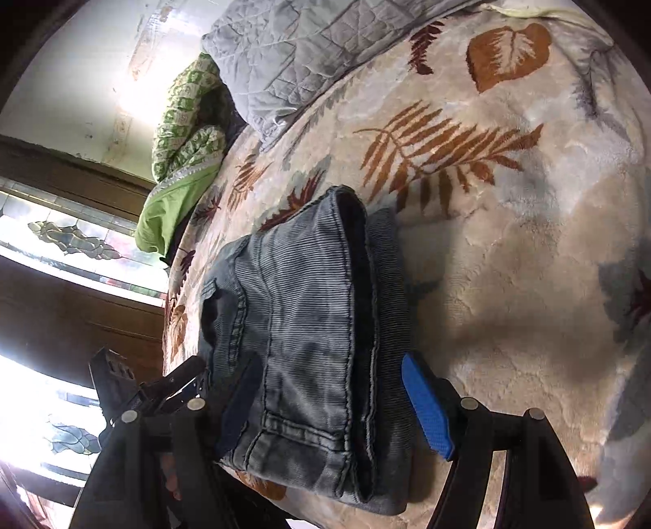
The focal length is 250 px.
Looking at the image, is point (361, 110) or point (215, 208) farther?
point (215, 208)

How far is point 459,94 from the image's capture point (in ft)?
0.50

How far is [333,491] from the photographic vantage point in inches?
4.20

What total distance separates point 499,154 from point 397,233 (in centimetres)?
9.4

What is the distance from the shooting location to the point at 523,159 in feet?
0.35

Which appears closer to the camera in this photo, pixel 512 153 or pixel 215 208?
pixel 512 153

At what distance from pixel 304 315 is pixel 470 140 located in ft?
0.57

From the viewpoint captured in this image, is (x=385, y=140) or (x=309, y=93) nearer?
(x=385, y=140)

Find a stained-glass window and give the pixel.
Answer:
(69, 244)

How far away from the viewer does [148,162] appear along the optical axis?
3.032ft

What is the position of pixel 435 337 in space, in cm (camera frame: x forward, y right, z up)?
(13.0, 6.0, -2.8)

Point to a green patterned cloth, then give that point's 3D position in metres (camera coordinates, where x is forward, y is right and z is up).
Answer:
(183, 134), at (0.484, -0.385, 0.400)

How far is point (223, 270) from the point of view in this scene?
21.5 cm

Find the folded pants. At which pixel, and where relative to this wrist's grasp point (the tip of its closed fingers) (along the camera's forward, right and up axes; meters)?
[301,326], offset (0.024, -0.019, 0.012)

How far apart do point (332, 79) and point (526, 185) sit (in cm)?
34.8

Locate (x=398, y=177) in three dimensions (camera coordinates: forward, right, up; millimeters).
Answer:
(184, 55, 89)

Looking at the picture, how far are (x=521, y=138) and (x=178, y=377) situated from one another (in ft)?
1.14

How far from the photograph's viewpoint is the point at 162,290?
978 mm

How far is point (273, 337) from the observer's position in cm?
16.9

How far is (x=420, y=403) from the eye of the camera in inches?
3.27
